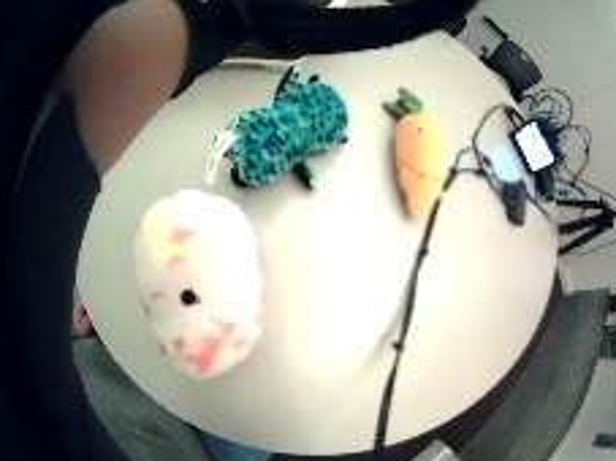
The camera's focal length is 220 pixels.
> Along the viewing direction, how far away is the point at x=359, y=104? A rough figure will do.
12in
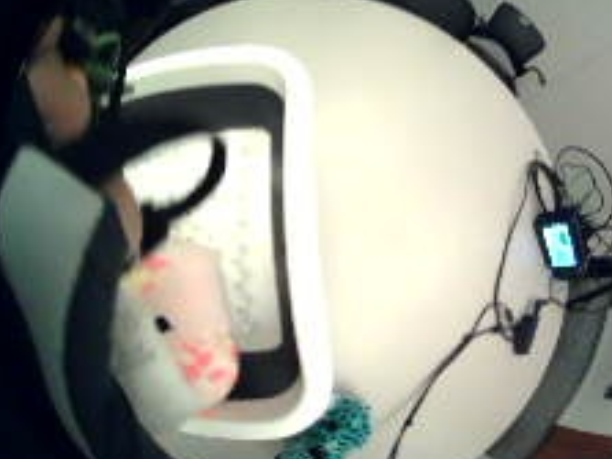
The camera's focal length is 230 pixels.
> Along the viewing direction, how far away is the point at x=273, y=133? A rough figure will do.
9in
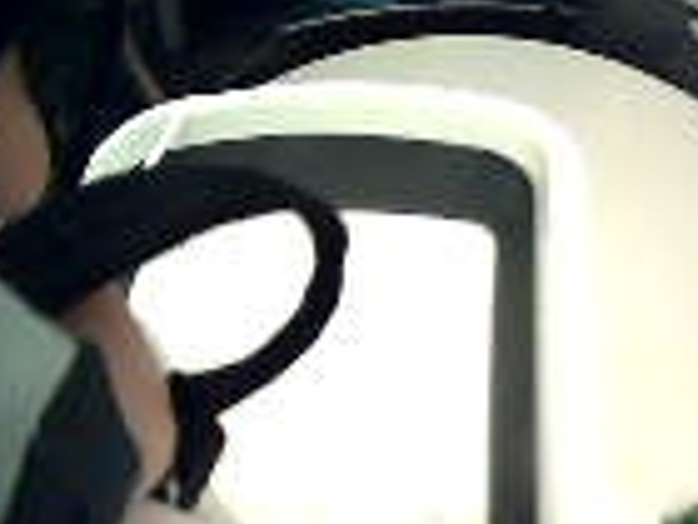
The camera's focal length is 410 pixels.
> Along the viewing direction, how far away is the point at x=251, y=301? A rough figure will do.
11in
